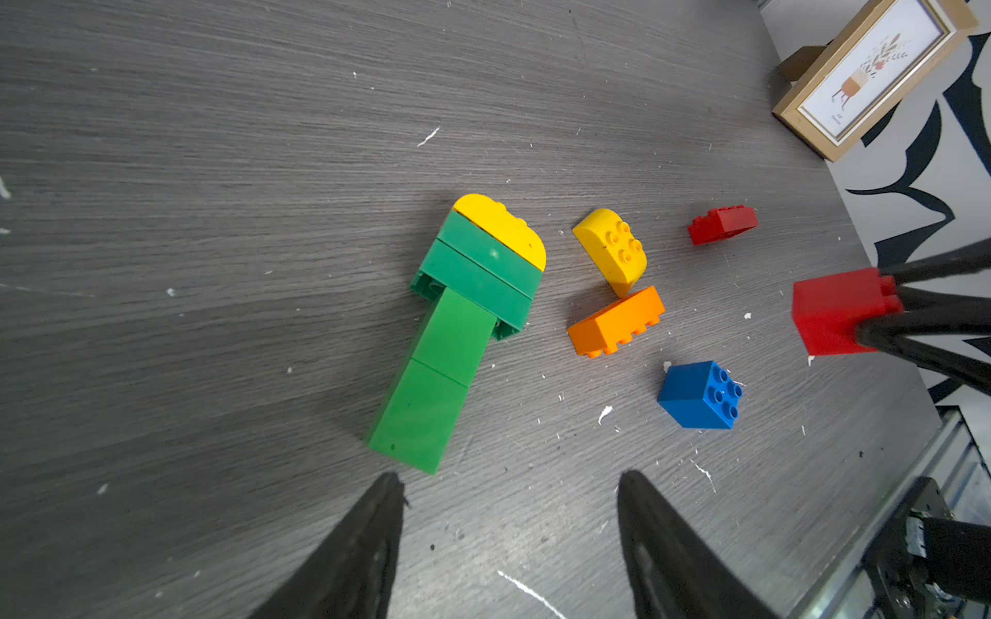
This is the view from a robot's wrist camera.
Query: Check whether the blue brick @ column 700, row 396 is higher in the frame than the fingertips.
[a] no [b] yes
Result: b
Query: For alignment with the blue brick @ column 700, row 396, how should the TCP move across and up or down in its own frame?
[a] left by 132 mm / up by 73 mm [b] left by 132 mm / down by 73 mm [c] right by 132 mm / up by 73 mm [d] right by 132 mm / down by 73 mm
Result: d
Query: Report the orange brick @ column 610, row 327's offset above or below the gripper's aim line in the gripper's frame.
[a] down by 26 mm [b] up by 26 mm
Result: a
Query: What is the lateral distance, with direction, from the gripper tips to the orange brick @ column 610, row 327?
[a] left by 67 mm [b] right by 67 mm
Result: b
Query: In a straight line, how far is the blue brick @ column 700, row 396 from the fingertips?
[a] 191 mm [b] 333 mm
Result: a
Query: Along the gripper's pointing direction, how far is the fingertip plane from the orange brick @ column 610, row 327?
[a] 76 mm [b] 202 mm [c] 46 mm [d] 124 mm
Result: d
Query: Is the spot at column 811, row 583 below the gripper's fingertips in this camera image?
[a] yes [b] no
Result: a
